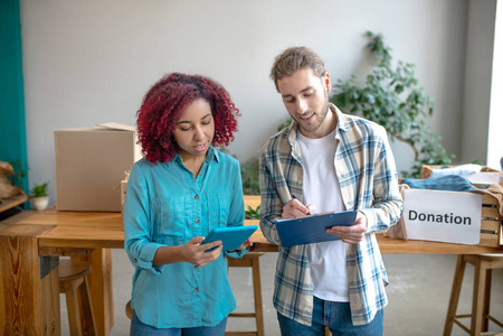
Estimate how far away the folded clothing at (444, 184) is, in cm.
219.7
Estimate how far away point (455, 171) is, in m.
2.688
